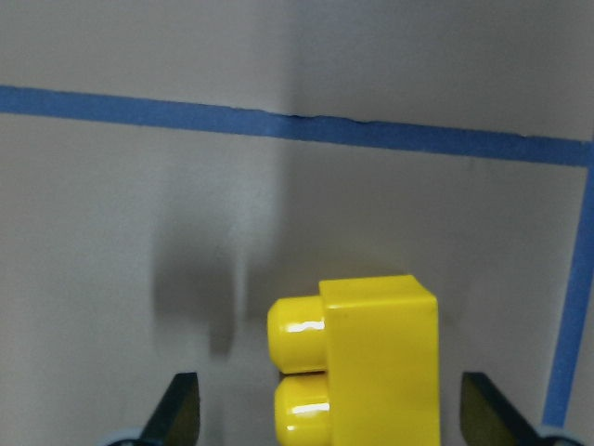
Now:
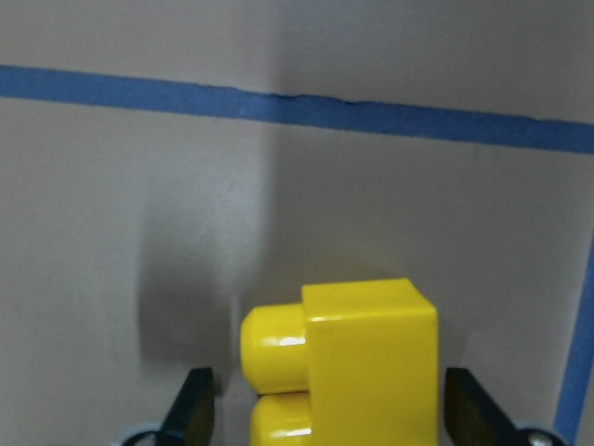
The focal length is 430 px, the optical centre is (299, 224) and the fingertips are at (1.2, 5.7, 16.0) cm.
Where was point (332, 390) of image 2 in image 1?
[347, 370]
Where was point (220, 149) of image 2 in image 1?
[248, 162]
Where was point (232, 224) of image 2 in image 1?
[258, 227]
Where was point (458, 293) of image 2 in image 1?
[456, 286]
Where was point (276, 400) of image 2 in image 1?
[297, 379]
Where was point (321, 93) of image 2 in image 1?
[336, 114]
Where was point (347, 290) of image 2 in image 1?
[359, 283]
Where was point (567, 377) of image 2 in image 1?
[556, 364]
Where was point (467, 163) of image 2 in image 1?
[463, 174]
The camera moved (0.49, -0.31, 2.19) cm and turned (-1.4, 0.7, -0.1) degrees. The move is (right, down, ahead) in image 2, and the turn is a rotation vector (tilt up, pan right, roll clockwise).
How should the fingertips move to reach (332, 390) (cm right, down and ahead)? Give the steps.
Same point in image 1: (347, 370)
Lens distortion: small
With the camera's turn undone = (347, 370) rotated by (1.4, -0.7, 0.1) degrees = (341, 358)
Disparity in y = 358 - 390 = -32 px
Pixels from centre = 358 - 224 = 134 px
Depth = (focal length * move down - pixels from centre * move ahead) / disparity = (430 * (-0.31) - 134 * 2.19) / (-32) = (-133.3 - 293.46) / (-32) = -426.76 / (-32) = 13.3 cm
Right of the camera = (x - centre x) * depth / focal length = (332 - 299) * 13.3 / 430 = 1.0 cm
Down from the camera = (y - centre y) * depth / focal length = (390 - 224) * 13.3 / 430 = 5.1 cm
From the fingertips = (right, down, depth) - fingertips = (1.0, 5.1, 13.3) - (1.2, 5.7, 16.0) = (-0.2, -0.6, -2.7) cm
Would closing now pinch that exact spot? maybe
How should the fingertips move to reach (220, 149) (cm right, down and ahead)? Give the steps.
Same point in image 1: (248, 162)
Lens distortion: small
With the camera's turn undone = (248, 162) rotated by (1.4, -0.7, 0.1) degrees = (243, 151)
Disparity in x = 243 - 220 = 23 px
Pixels from centre = 243 - 299 = -56 px
Depth = (focal length * move right - pixels from centre * move ahead) / disparity = (430 * 0.49 - (-56) * 2.19) / 23 = (210.7 - (-122.64)) / 23 = 333.34 / 23 = 14.5 cm
Right of the camera = (x - centre x) * depth / focal length = (220 - 299) * 14.5 / 430 = -2.7 cm
Down from the camera = (y - centre y) * depth / focal length = (149 - 224) * 14.5 / 430 = -2.5 cm
From the fingertips = (right, down, depth) - fingertips = (-2.7, -2.5, 14.5) - (1.2, 5.7, 16.0) = (-3.9, -8.2, -1.5) cm
Would closing now pinch that exact spot? no
